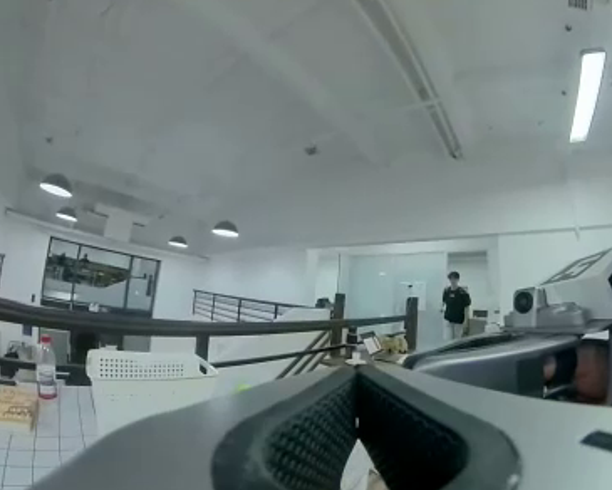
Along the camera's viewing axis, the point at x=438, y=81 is 204.0 cm out.
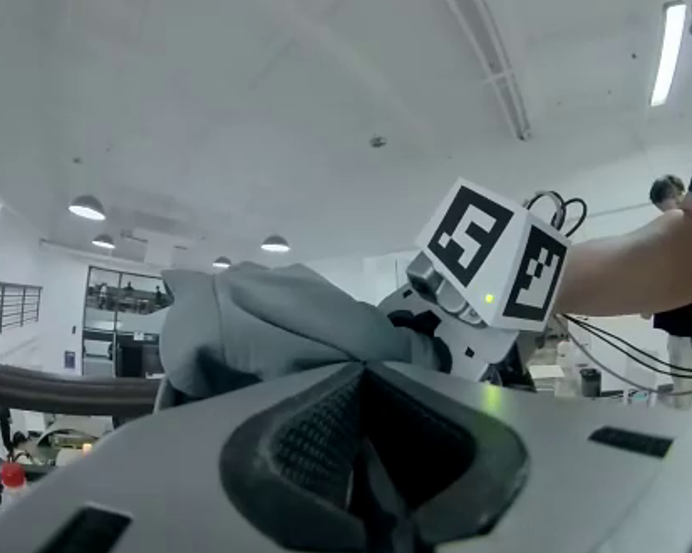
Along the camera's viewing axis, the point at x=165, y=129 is 283.7 cm out.
